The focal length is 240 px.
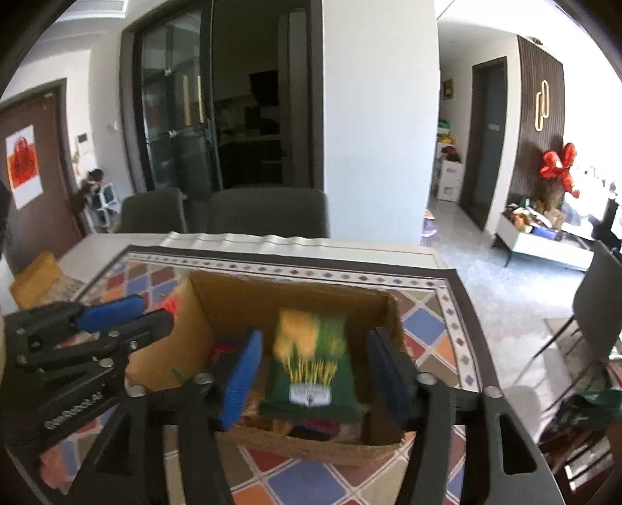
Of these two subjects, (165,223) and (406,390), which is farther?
(165,223)

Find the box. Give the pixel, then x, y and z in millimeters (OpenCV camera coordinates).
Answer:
[170, 350], at (-156, 90, 217)

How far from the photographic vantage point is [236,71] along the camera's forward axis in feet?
8.00

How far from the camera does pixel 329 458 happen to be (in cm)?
15.9

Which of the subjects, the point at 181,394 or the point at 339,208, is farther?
the point at 339,208

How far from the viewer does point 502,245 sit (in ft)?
5.95

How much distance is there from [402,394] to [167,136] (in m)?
1.95

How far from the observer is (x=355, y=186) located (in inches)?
49.64

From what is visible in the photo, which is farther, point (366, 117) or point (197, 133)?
point (197, 133)

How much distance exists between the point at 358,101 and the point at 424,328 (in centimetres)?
112.1

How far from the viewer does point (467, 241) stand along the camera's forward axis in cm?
207.9

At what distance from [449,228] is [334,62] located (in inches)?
83.05

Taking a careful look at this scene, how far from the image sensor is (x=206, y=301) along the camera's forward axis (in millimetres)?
277

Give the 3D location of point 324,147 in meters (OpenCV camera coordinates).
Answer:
(0.054, -0.637, 1.153)

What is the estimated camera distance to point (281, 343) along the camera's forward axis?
107 millimetres

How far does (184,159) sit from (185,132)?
7.94 inches

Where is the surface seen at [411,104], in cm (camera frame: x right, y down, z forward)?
(49.5, -83.0, 93.6)

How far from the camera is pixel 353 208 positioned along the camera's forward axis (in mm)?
1340
